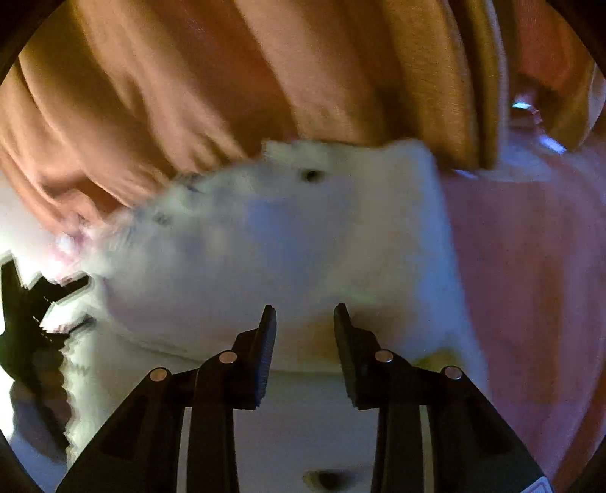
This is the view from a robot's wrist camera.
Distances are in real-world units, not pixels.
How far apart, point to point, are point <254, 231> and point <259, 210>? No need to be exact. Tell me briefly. Looks like 24 millimeters.
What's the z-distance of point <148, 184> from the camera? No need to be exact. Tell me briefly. Somewhere near 302 millimeters.
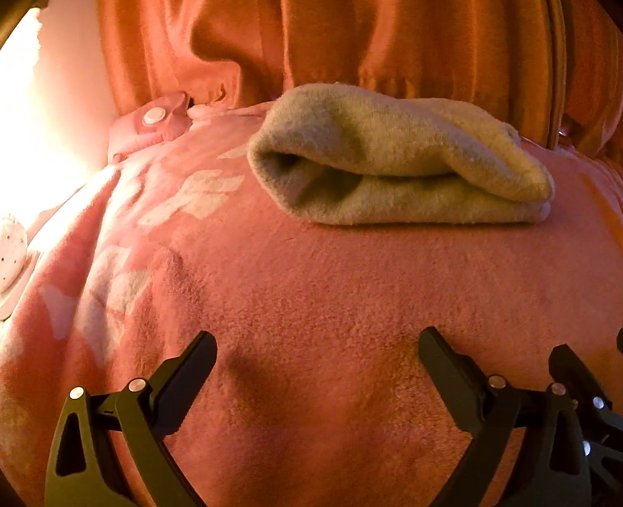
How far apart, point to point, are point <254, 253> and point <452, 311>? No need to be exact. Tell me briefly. Looks like 148 millimeters.
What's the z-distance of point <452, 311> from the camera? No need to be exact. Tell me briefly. Somewhere near 140 millimeters.
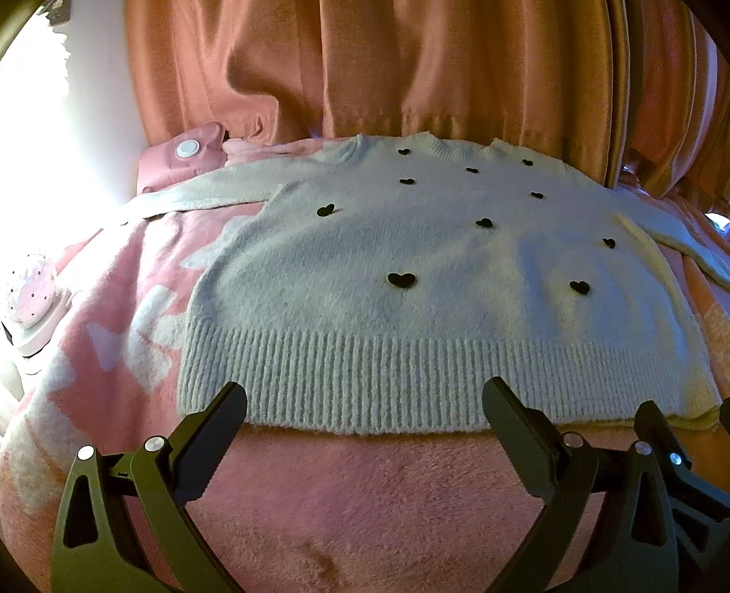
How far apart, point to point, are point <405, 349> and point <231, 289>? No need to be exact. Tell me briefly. Looks like 139 millimeters.
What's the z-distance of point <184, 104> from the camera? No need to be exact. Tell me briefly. Somewhere near 506 millimeters.
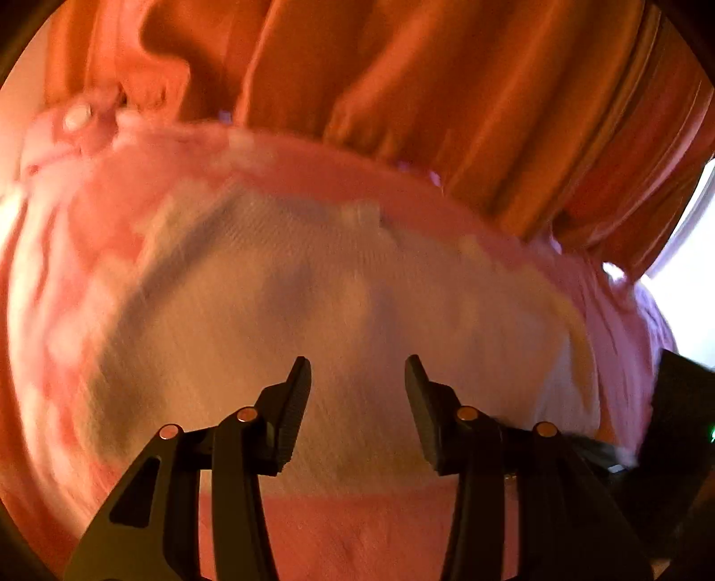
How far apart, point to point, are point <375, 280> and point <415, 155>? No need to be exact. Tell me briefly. Looks like 302 millimeters.
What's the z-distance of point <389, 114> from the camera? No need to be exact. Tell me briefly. Somewhere near 365 millimeters.
